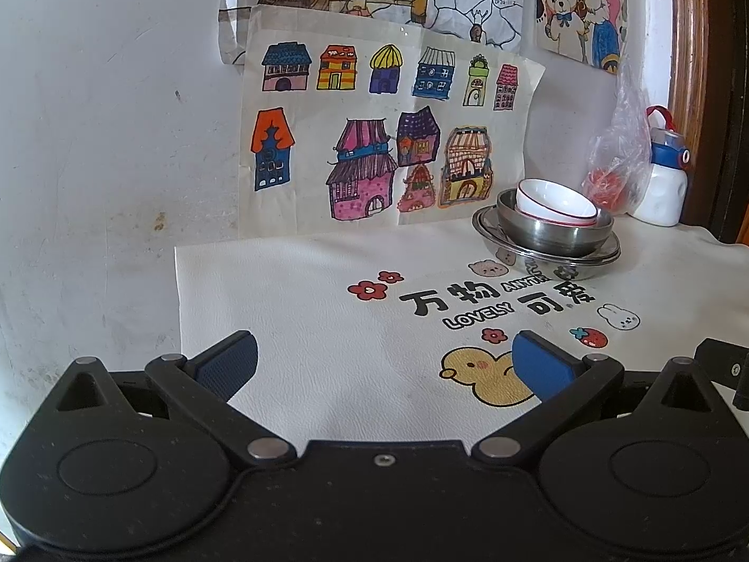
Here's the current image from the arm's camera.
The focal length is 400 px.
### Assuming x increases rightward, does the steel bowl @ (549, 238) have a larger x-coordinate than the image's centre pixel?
yes

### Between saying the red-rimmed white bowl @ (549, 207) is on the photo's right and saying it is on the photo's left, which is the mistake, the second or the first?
the second

